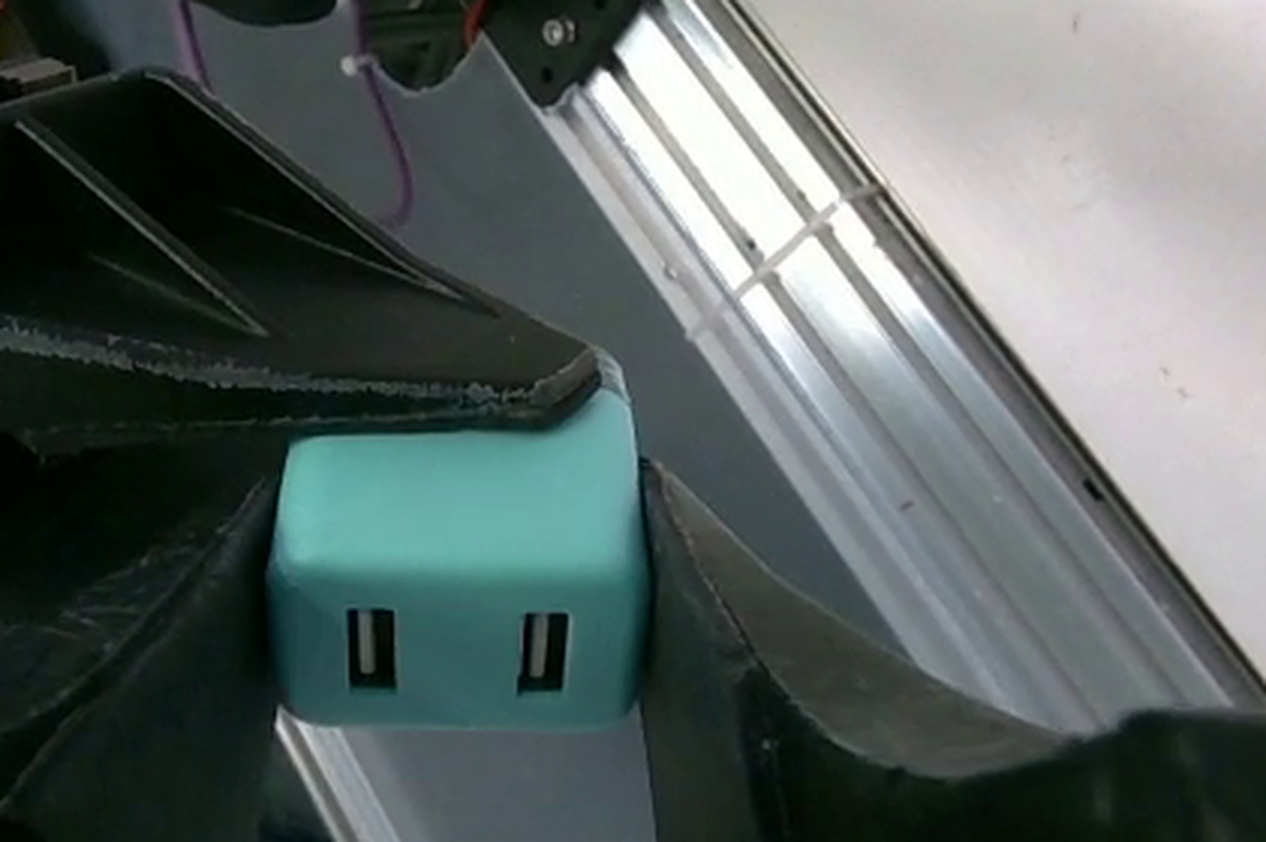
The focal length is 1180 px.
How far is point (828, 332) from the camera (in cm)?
42.1
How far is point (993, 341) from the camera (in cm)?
38.3
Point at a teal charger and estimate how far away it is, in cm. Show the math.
Position in the image: (458, 578)
Edge pixels: (271, 595), (644, 553)
Size in pixels = √((644 - 271)² + (595 - 553)²) = 375 px
Actual size ≈ 3.9 cm
Distance = focal length × actual size / size in pixels = 1180 × 3.9 / 375 = 12.3 cm
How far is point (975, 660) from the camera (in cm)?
40.9
